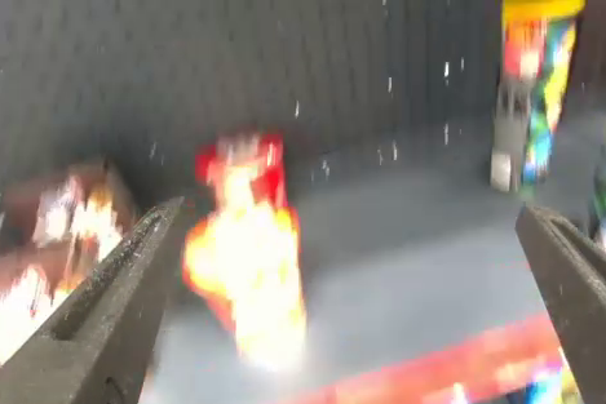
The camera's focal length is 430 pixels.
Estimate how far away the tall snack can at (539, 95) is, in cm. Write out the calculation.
Actual size: about 6.4 cm
Edge pixels: (498, 92), (562, 97)
Size in pixels = sqrt((562 - 498)^2 + (97 - 92)^2) = 64 px
Depth = focal length * actual size / size in pixels = 430 * 6.4 / 64 = 43.0 cm
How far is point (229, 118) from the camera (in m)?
0.494
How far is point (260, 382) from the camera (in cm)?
35.0
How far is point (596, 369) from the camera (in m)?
0.080
